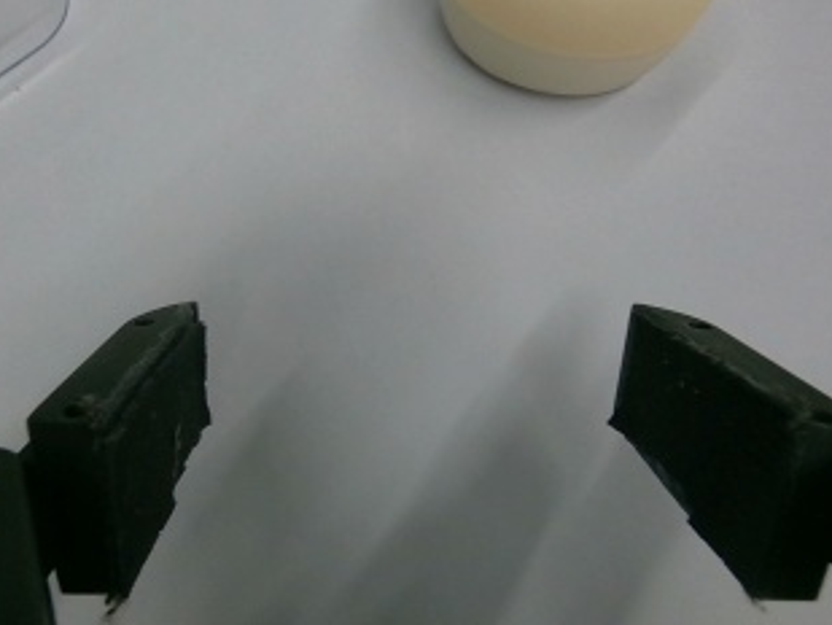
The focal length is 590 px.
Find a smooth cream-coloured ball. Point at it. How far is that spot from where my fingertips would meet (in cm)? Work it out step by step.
Where the fingertips would meet: pixel (410, 340), depth ≈ 11.4 cm
Smooth cream-coloured ball: pixel (569, 36), depth ≈ 12.7 cm
Ahead = object depth − fingertip depth = 12.7 − 11.4 = 1.3 cm
Right of the fingertips ≈ 3.6 cm
Down from the fingertips ≈ -6.6 cm
Straight-line distance = √(ahead² + right² + down²) = √(1.3² + 3.6² + (-6.6)²) = 7.6 cm
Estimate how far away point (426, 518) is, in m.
0.12
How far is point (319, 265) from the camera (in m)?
0.13
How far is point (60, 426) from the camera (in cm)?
6.3
